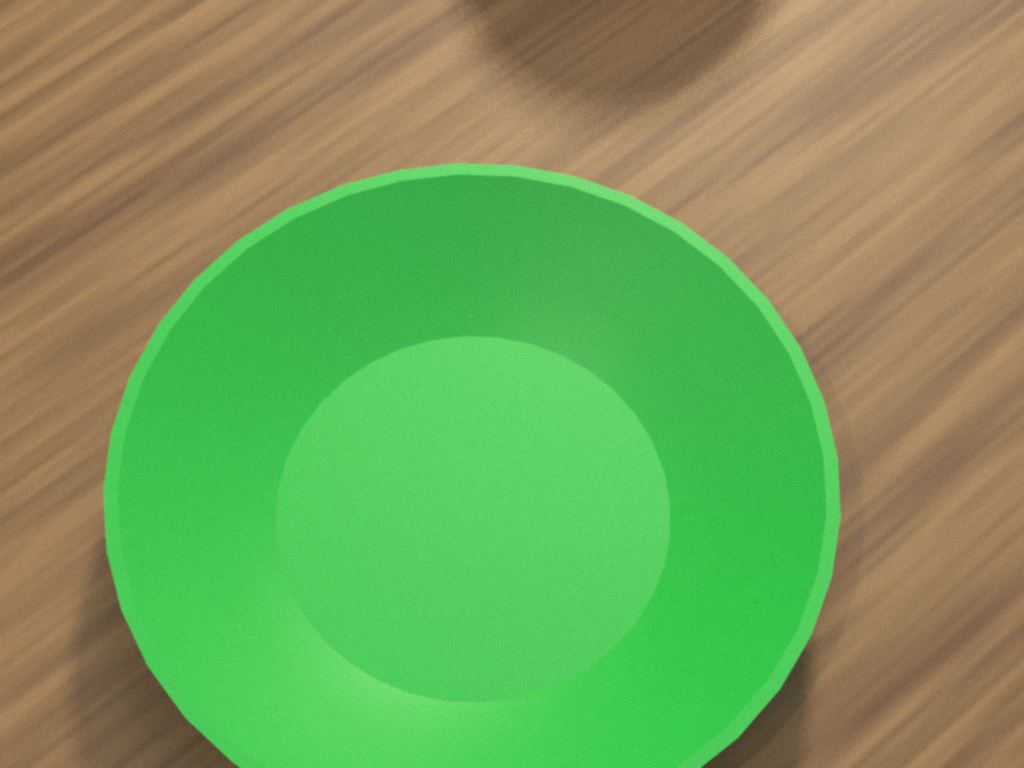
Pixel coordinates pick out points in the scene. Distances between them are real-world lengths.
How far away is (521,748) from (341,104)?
0.17 m

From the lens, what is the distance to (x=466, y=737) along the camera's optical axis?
15.76 inches

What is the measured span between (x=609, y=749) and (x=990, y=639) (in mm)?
92

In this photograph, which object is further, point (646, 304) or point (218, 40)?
point (218, 40)

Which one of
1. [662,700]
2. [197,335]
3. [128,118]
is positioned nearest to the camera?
[662,700]

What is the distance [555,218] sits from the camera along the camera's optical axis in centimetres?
44.3

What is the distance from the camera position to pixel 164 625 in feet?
1.30

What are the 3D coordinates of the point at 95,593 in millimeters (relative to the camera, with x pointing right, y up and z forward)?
(-92, -46, 422)

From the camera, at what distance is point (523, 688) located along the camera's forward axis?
0.41 metres

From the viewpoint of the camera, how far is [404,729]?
0.40m

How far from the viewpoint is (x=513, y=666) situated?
412 mm

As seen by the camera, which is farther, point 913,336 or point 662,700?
point 913,336

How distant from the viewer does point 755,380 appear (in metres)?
0.43

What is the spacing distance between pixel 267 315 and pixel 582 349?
7.3 cm

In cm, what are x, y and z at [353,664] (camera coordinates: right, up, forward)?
(-3.4, -6.0, 41.2)

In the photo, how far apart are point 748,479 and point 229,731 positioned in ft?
0.41

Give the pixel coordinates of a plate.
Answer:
[471,484]

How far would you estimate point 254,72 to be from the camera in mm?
484
